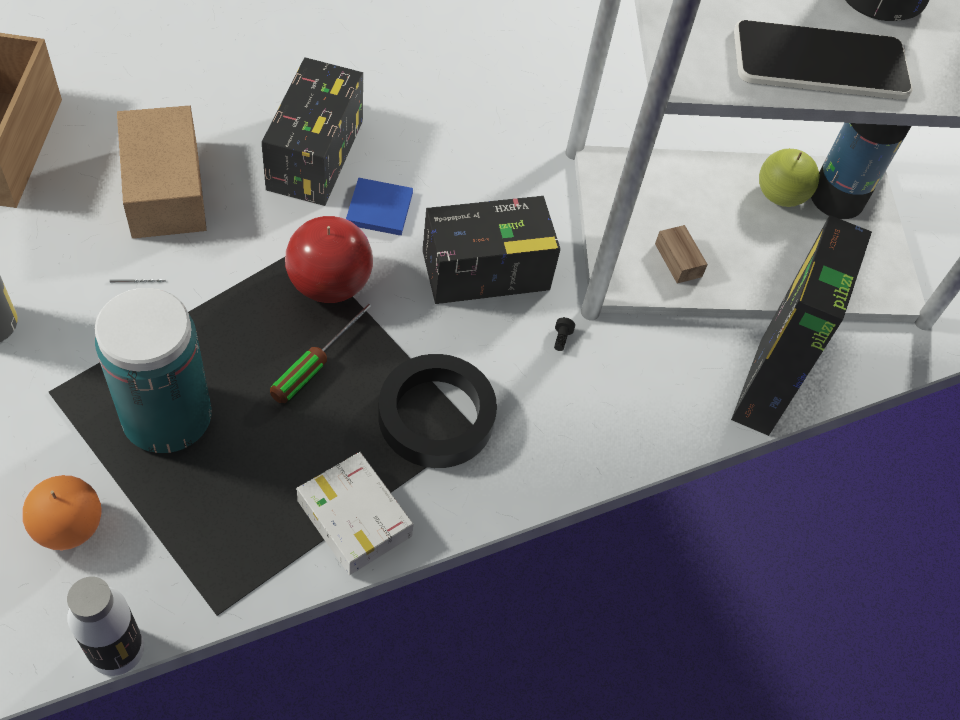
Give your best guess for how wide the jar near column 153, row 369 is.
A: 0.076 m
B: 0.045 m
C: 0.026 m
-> A
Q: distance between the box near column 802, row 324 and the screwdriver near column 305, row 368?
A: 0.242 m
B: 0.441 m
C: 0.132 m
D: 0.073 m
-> B
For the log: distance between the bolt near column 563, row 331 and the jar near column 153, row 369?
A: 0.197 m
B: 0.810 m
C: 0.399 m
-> C
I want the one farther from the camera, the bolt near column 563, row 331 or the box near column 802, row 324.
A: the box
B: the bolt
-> B
